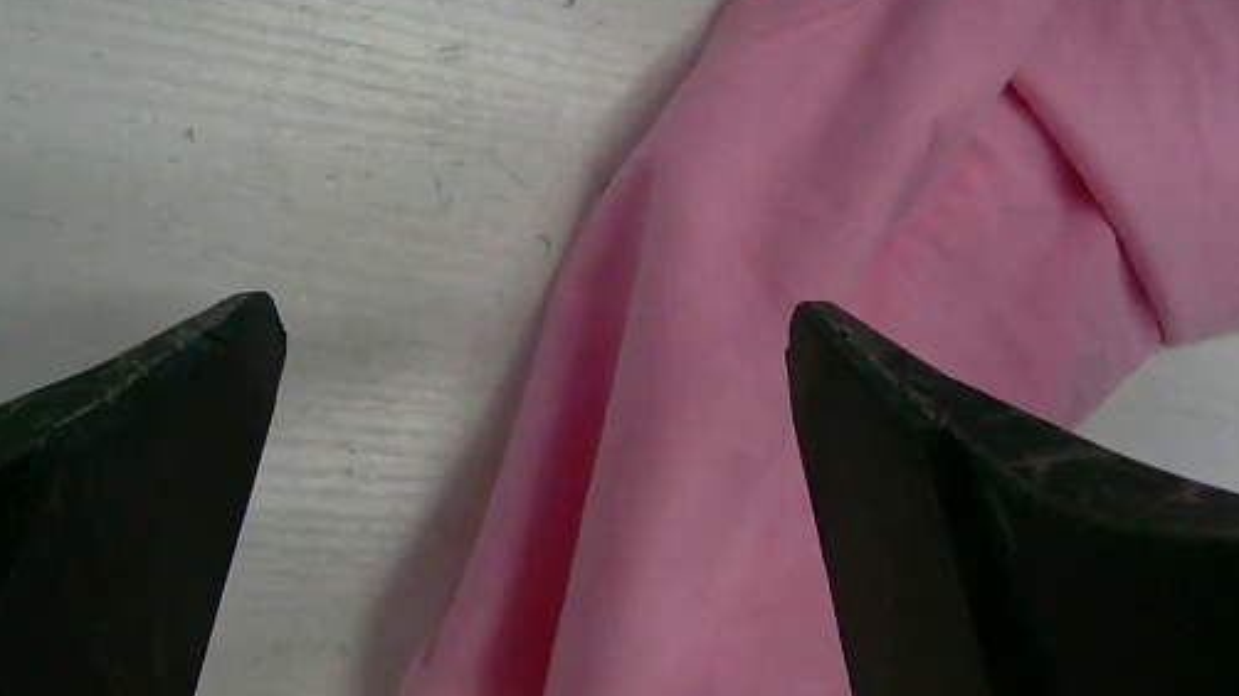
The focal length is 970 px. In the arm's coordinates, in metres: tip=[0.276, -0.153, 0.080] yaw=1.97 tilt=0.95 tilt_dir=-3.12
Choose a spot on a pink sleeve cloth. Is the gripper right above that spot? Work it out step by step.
Pink sleeve cloth: at (1045, 122)
Where the gripper would land: (397, 282)
Offset right in the image: about 0.172 m
Offset up in the image: about 0.038 m
Image right, in the arm's axes = (cos(yaw), sin(yaw)) = (cos(1.97), sin(1.97)) = (-0.389, 0.921)
Image up, in the arm's axes = (-sin(yaw), cos(yaw)) = (-0.921, -0.389)
Move = offset right * image right + offset up * image up = 0.172 * (-0.389, 0.921) + 0.038 * (-0.921, -0.389) = (-0.102, 0.144) m
Target = tip + move = (0.276, -0.153) + (-0.102, 0.144) = (0.174, -0.009) m
Length of the move = sqrt((-0.102)^2 + 0.144^2) = 0.176 m
Lined up (within 0.02 m)? 0.176 >= 0.02, so no
